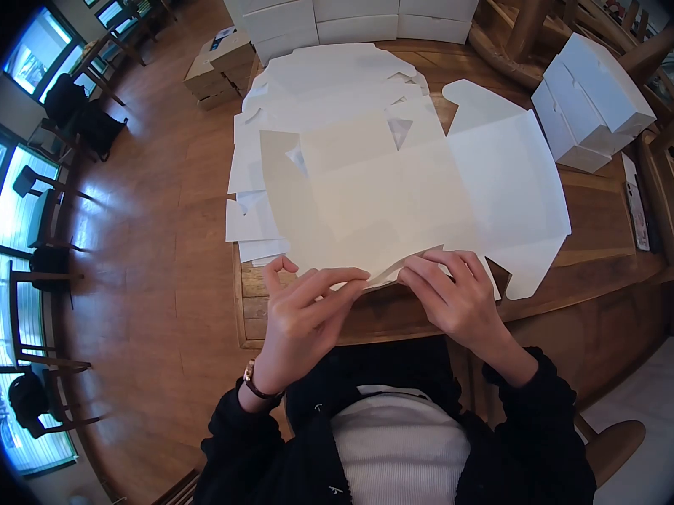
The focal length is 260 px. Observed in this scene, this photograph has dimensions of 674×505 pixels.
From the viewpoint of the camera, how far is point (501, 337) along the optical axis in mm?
231

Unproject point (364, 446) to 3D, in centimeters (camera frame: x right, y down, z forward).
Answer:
(2.6, 20.7, 21.9)

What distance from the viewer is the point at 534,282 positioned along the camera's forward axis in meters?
0.250

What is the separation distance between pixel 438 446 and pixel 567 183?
449 mm

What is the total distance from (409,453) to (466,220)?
288 mm

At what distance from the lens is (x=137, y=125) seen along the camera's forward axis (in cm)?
153.7

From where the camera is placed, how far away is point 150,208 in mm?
1288

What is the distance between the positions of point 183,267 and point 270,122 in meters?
1.122

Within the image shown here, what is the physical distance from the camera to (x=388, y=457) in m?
0.203

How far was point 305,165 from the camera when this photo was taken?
1.073ft

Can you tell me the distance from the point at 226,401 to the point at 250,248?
21.9 centimetres

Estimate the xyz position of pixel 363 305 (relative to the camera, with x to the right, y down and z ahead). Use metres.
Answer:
(0.032, 0.065, 0.317)

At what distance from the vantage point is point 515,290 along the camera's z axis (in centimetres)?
26.6

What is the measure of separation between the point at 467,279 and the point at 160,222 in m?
1.553

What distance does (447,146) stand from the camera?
0.972 feet

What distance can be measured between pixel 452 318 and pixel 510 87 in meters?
0.503

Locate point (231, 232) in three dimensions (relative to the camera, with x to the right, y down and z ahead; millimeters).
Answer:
(-148, -28, 342)

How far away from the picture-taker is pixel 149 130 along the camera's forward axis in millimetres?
1431
